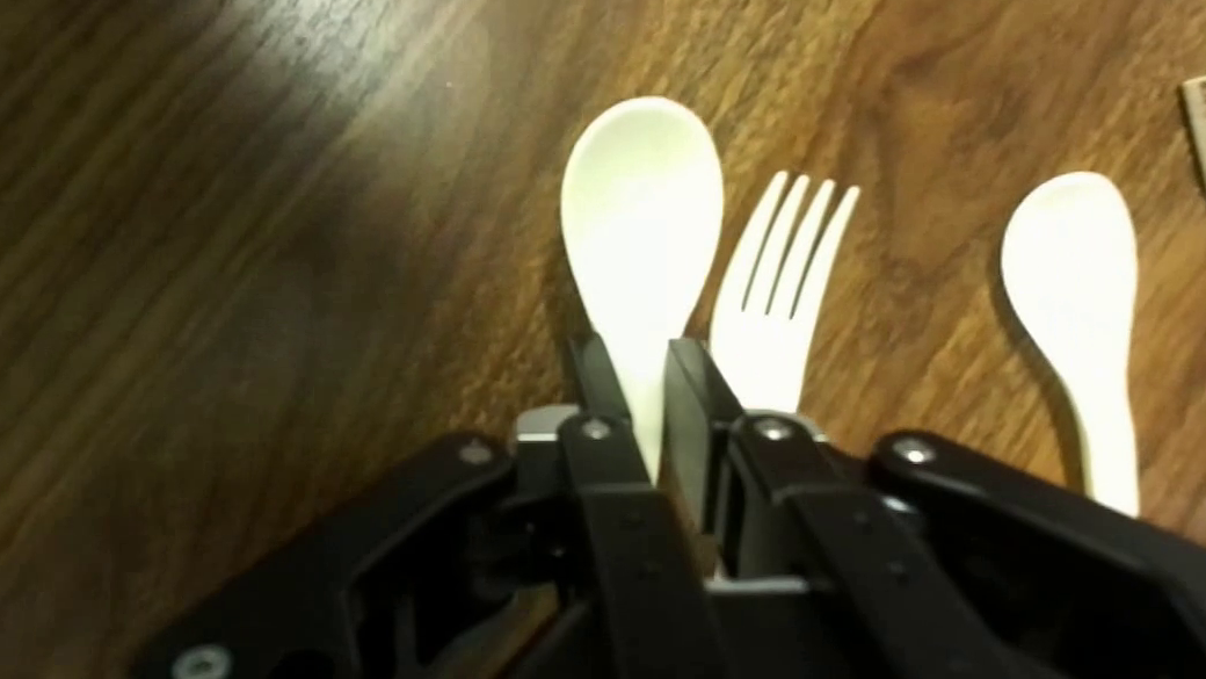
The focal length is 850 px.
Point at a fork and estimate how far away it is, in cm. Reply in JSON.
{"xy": [762, 366], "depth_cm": 20.0}
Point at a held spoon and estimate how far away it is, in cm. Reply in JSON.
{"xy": [641, 202], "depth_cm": 18.5}
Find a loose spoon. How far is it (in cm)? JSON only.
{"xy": [1074, 266], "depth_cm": 21.8}
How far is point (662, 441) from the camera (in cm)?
17.0
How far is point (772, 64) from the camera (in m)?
0.21
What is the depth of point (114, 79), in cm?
17.9
